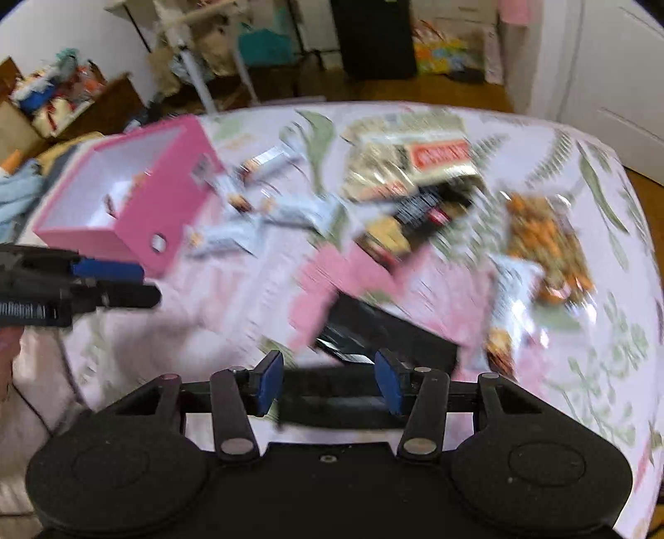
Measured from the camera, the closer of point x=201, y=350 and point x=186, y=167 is point x=201, y=350.
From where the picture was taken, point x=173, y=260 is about 14.6 inches away.
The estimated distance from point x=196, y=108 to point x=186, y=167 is 59.7 inches.
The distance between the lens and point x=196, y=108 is 57.3 inches.
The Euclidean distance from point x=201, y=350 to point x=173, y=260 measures 5.6 inches.
